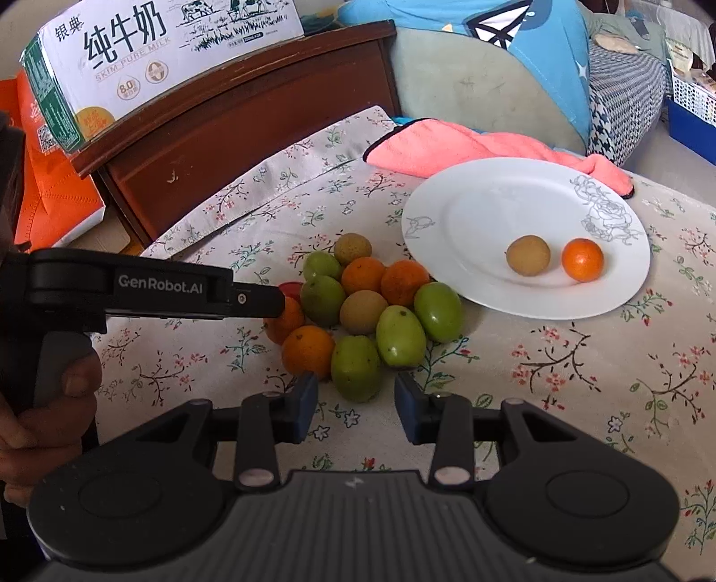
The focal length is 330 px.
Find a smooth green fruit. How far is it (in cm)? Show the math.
Location: (401, 340)
Edge pixels: (376, 336), (425, 336)
Span in the image = 425 - 376 = 49 px
Actual span ≈ 2.7 cm
Distance = focal length × actual span / span in the image = 330 × 2.7 / 49 = 18.2 cm
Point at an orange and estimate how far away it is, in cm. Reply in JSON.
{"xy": [307, 350], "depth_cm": 18.2}
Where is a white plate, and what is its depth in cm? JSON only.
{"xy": [463, 217], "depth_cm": 25.6}
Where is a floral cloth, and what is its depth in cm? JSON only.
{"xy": [630, 374], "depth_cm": 13.8}
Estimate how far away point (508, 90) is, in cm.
34.1
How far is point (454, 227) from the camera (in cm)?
24.9
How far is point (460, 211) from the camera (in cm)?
26.1
